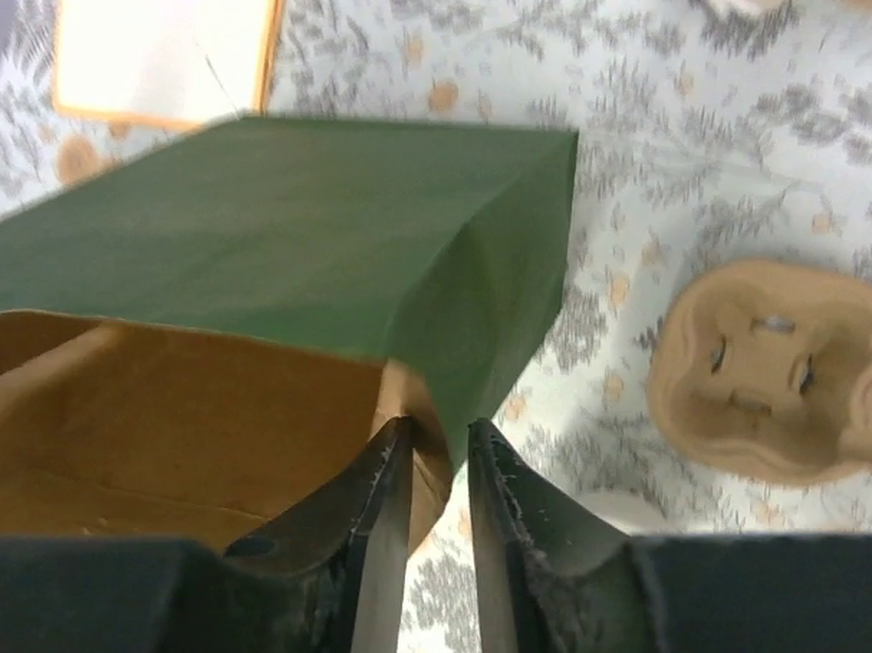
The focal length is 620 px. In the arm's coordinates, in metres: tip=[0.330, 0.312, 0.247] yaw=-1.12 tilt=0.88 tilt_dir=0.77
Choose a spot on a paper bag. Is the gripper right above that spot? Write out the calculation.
Paper bag: pixel (164, 345)
Going straight down, the gripper lands at: (444, 425)
Offset right in the picture ~ -0.169 m
Offset up in the picture ~ 0.014 m
Picture right, in the arm's axes = (cos(yaw), sin(yaw)) = (cos(-1.12), sin(-1.12)) = (0.436, -0.900)
Picture up, in the arm's axes = (-sin(yaw), cos(yaw)) = (0.900, 0.436)
Move = offset right * picture right + offset up * picture up = -0.169 * (0.436, -0.900) + 0.014 * (0.900, 0.436) = (-0.061, 0.158) m
New position = tip + move = (0.330, 0.312) + (-0.061, 0.158) = (0.269, 0.470) m
Distance to move = sqrt((-0.061)**2 + 0.158**2) = 0.169 m
Lined up (within 0.02 m)? 0.169 >= 0.02, so no
